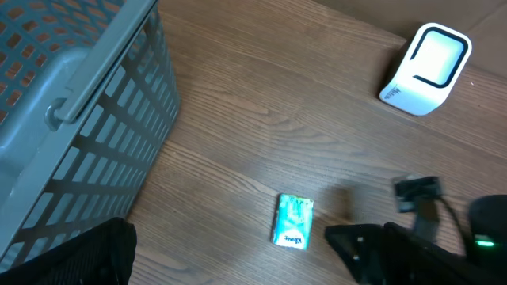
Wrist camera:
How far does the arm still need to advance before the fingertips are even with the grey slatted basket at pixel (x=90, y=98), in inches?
3.4 in
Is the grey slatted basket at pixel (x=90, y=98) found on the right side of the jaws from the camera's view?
nope
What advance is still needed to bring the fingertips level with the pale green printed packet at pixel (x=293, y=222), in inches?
8.8 in
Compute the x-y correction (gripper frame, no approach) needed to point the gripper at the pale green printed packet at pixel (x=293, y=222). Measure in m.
right: 0.058 m / down: 0.202 m
